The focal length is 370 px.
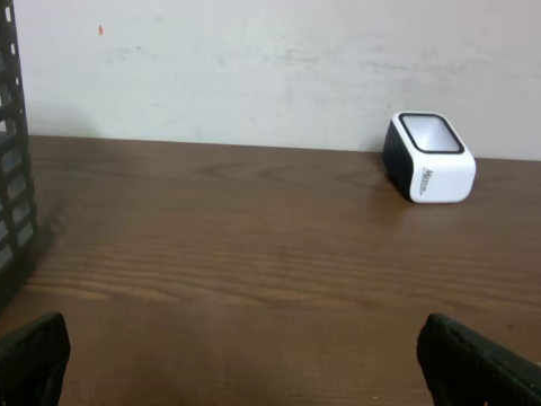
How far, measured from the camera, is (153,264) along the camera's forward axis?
0.347 metres

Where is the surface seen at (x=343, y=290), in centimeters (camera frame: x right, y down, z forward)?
(6.7, 8.1, 34.5)

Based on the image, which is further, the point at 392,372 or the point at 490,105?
the point at 490,105

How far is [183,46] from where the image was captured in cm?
52.1

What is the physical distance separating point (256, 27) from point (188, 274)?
36.7 centimetres

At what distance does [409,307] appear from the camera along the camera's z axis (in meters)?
0.337

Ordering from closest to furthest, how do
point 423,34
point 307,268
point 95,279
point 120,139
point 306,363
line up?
point 306,363 < point 95,279 < point 307,268 < point 423,34 < point 120,139

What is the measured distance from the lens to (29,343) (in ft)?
0.245

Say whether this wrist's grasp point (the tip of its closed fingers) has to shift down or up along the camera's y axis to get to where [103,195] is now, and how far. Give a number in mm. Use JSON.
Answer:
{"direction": "up", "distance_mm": 43}

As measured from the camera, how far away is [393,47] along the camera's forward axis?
0.549 m

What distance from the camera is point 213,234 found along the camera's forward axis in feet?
1.302

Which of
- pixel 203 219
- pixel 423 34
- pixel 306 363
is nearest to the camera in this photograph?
pixel 306 363

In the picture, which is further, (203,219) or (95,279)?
(203,219)

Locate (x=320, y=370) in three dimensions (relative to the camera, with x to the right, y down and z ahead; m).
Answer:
(0.036, 0.123, 0.271)

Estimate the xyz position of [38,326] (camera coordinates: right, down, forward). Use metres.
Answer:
(-0.053, 0.028, 0.079)

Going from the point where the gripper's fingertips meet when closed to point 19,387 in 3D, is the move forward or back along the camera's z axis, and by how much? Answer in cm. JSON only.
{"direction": "back", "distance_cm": 2.1}

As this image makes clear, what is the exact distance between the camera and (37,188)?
17.24 inches

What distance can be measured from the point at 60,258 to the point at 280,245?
22.0 cm

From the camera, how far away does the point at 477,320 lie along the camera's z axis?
331 millimetres

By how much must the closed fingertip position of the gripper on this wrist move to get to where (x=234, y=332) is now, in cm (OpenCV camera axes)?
(-2.1, 7.0, 19.7)

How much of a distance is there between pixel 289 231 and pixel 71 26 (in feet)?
1.383

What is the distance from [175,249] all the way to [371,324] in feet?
0.648

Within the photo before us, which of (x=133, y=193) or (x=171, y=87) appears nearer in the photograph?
(x=133, y=193)

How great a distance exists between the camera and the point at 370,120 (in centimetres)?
60.3

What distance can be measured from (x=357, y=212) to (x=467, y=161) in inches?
6.10

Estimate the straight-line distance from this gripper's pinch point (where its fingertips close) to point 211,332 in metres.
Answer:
0.209

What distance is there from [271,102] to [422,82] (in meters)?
0.233
